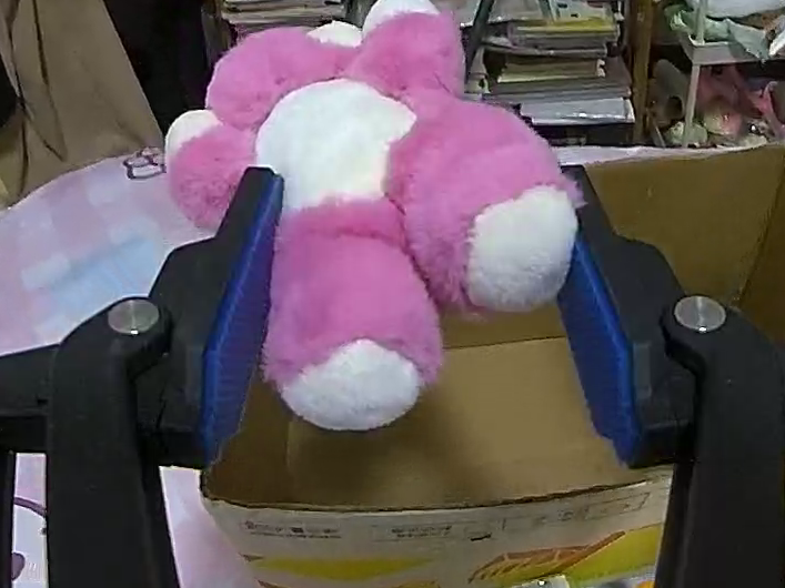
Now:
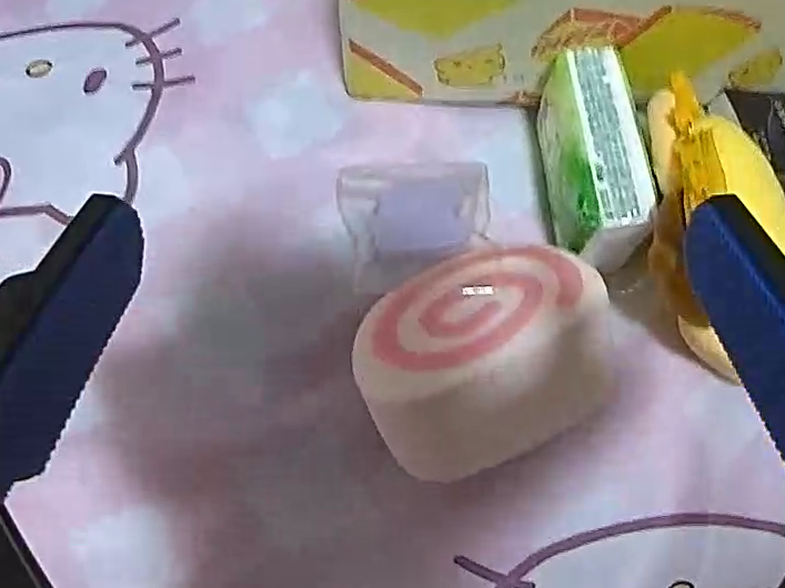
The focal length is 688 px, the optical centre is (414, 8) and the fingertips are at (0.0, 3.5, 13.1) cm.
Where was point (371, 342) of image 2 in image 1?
out of view
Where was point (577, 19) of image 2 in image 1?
[513, 558]
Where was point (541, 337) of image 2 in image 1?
out of view
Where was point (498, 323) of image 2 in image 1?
out of view
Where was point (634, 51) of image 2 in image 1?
[587, 566]
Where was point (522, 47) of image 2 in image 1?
[456, 579]
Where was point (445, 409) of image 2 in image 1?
out of view
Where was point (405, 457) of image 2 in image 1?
out of view
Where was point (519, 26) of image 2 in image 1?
[446, 569]
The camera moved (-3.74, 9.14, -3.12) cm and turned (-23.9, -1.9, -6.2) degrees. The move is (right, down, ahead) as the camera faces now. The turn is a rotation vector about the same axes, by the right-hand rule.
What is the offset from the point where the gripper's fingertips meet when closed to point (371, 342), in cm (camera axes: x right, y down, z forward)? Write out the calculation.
In image 1: out of view, so can't triangulate
Estimated depth ≈ 18.7 cm
Right of the camera ≈ -1.3 cm
Down from the camera ≈ 9.9 cm
Offset = (right, down, depth) - fingertips = (-1.3, 9.9, 18.7) - (0.0, 3.5, 13.1) = (-1.3, 6.4, 5.6) cm
Between the fingers? no
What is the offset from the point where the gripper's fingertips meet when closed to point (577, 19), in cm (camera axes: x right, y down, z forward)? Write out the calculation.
In image 1: (513, 558)
Lens distortion: too large to triangulate
Estimated depth ≈ 24.9 cm
Right of the camera = (x - centre x) · depth / focal length = (577 - 414) · 24.9 / 688 = 5.9 cm
Down from the camera = (y - centre y) · depth / focal length = (19 - 8) · 24.9 / 688 = 0.4 cm
Offset = (right, down, depth) - fingertips = (5.9, 0.4, 24.9) - (0.0, 3.5, 13.1) = (5.9, -3.1, 11.8) cm
Between the fingers? no
